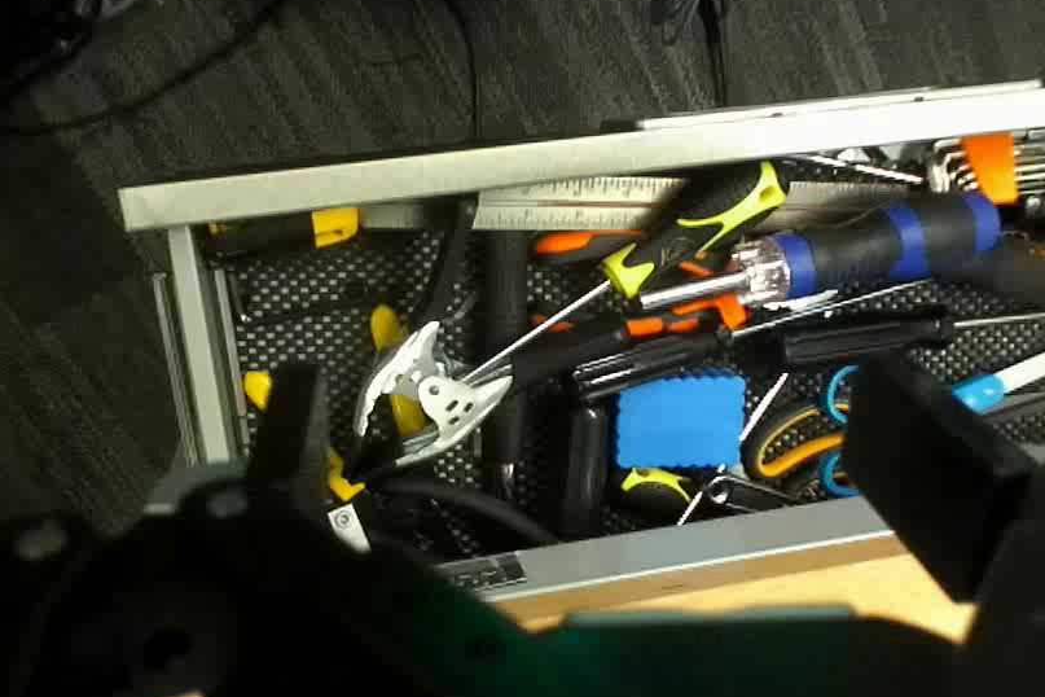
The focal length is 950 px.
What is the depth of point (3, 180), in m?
1.223
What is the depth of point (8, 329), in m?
1.262
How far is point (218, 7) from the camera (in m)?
1.218
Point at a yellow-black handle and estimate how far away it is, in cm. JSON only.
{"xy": [721, 204], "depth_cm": 46.4}
